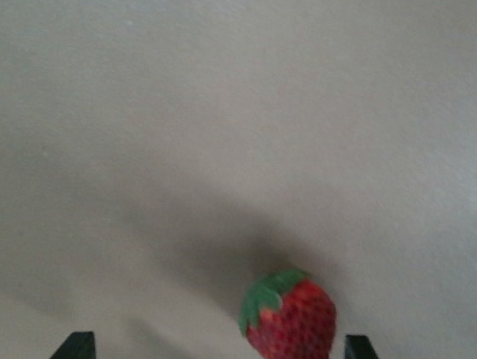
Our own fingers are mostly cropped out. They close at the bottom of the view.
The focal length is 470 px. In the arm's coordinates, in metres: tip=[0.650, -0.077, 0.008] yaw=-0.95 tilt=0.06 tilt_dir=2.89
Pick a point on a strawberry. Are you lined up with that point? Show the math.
Strawberry: at (288, 321)
Spot straight below the gripper: (228, 329)
Gap right in the image ≈ 0.022 m
Gap up in the image ≈ 0.016 m
Image right, in the arm's axes = (cos(yaw), sin(yaw)) = (cos(-0.95), sin(-0.95)) = (0.582, -0.813)
Image up, in the arm's axes = (-sin(yaw), cos(yaw)) = (0.813, 0.582)
Move = gap right × image right + gap up × image up = 0.022 × (0.582, -0.813) + 0.016 × (0.813, 0.582) = (0.026, -0.009) m
Target = tip + move = (0.650, -0.077) + (0.026, -0.009) = (0.676, -0.086) m
Distance to move = √(0.026² + (-0.009)²) = 0.028 m
Lined up (within 0.02 m)? 0.028 ≥ 0.02, so no
